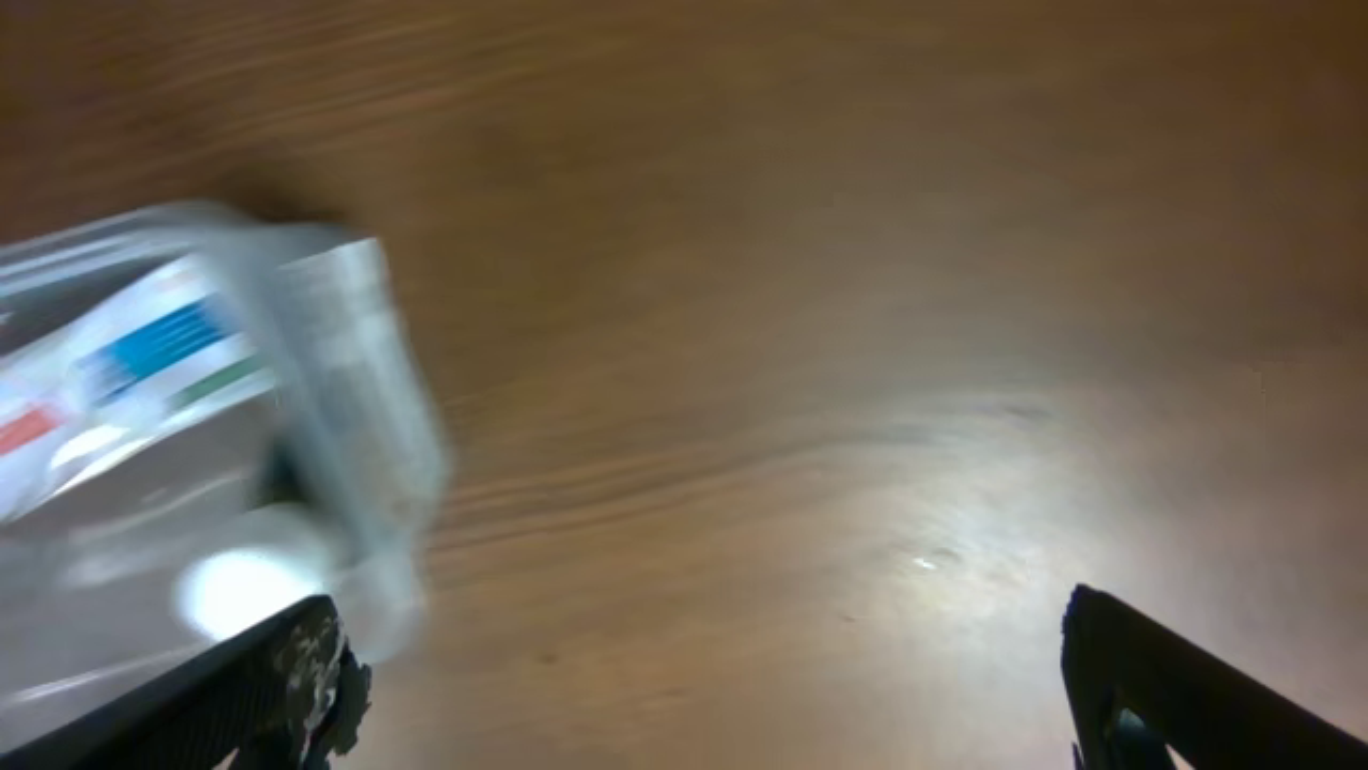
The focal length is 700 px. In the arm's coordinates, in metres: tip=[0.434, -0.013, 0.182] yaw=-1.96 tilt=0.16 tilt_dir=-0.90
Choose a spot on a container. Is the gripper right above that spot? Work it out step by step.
Container: at (268, 510)
Where the gripper would land: (644, 335)
Error right in the image: about -0.104 m
Error up in the image: about -0.026 m
Image right, in the arm's axes = (cos(yaw), sin(yaw)) = (cos(-1.96), sin(-1.96)) = (-0.379, -0.925)
Image up, in the arm's axes = (-sin(yaw), cos(yaw)) = (0.925, -0.379)
Move = error right * image right + error up * image up = -0.104 * (-0.379, -0.925) + (-0.026) * (0.925, -0.379) = (0.015, 0.106) m
New position = tip + move = (0.434, -0.013) + (0.015, 0.106) = (0.449, 0.093) m
Length of the move = sqrt(0.015^2 + 0.106^2) = 0.107 m
Lined up (within 0.02 m)? 0.107 >= 0.02, so no
